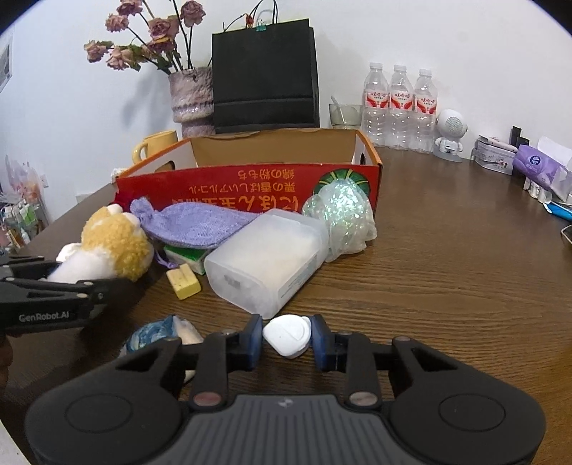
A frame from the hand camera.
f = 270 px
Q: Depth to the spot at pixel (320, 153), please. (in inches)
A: 18.1 inches
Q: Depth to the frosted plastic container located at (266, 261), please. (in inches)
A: 7.2 inches
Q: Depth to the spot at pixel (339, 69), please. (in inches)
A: 21.9 inches
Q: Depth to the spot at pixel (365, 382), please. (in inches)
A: 2.5 inches
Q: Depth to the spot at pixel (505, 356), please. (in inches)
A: 5.4 inches
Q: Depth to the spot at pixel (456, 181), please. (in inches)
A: 16.7 inches
